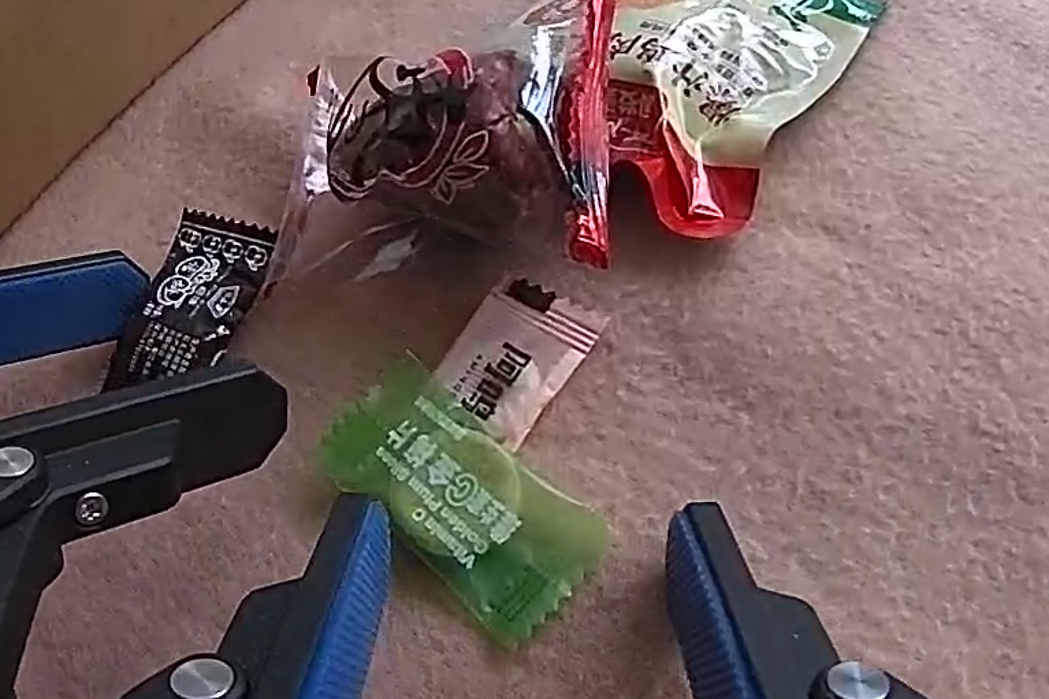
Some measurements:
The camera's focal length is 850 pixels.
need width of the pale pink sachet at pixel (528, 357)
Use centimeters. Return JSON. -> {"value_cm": 2.2}
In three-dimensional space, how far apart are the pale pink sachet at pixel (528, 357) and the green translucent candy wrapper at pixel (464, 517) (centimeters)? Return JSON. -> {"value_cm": 3.1}
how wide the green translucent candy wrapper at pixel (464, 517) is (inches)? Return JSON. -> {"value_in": 0.9}
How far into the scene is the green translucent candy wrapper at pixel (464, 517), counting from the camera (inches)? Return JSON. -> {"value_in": 5.1}
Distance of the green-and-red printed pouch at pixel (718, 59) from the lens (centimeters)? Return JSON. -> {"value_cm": 16.8}
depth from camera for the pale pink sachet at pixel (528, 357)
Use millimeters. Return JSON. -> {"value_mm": 146}
